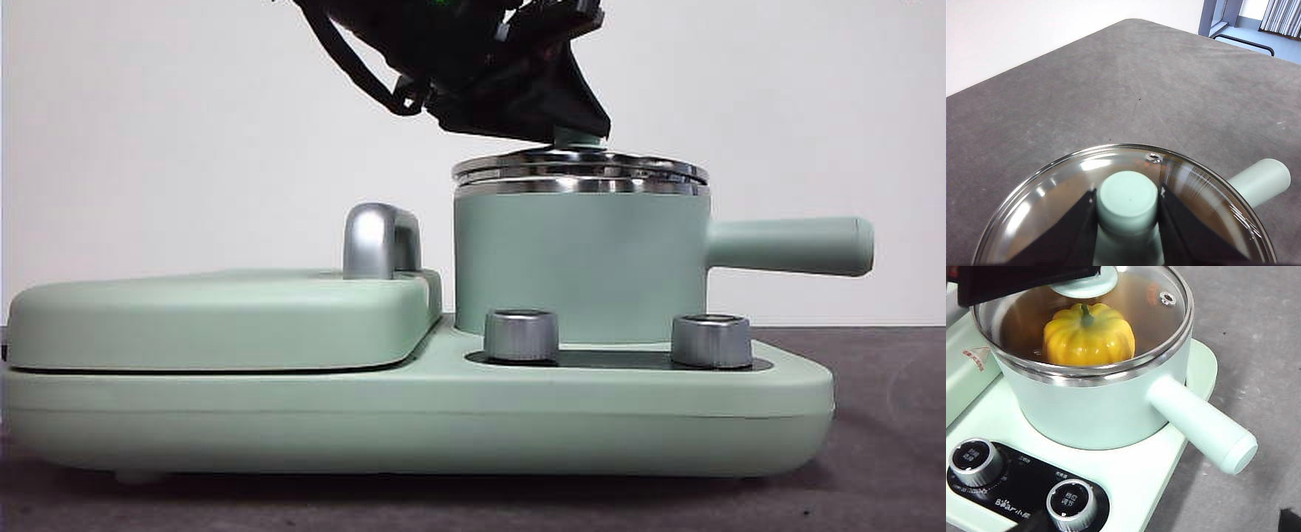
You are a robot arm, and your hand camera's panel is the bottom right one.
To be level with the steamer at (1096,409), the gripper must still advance 15.2 cm.
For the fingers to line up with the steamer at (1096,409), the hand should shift 4.7 cm left.
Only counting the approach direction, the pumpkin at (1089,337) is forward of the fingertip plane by 22.2 cm.
